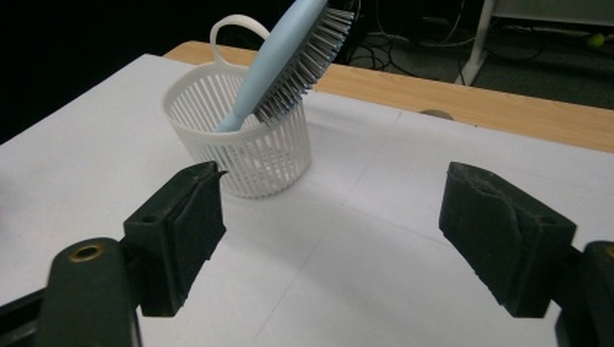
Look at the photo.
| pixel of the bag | no bag in this image |
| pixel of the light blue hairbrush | (290, 58) |
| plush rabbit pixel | not visible |
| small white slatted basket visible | yes |
